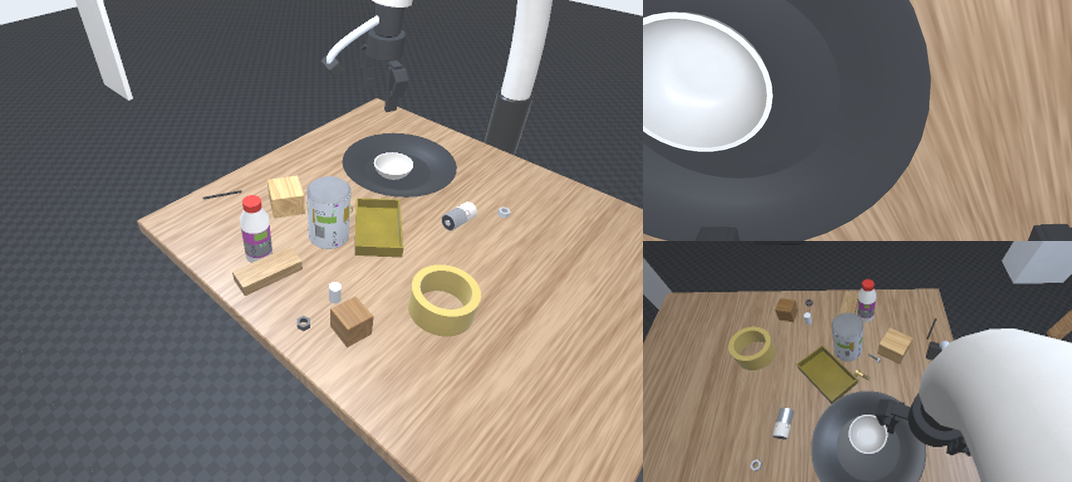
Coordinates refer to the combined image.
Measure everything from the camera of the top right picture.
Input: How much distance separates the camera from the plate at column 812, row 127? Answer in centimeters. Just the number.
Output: 25.5
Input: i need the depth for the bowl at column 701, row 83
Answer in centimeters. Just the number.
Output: 22.8
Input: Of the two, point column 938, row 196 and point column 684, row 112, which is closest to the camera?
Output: point column 684, row 112
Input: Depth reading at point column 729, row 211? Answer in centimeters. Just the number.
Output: 28.0
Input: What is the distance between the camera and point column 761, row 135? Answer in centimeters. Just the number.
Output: 25.6
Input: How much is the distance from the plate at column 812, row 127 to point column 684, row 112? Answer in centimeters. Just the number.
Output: 7.6
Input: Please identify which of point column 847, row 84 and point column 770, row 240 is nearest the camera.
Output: point column 847, row 84
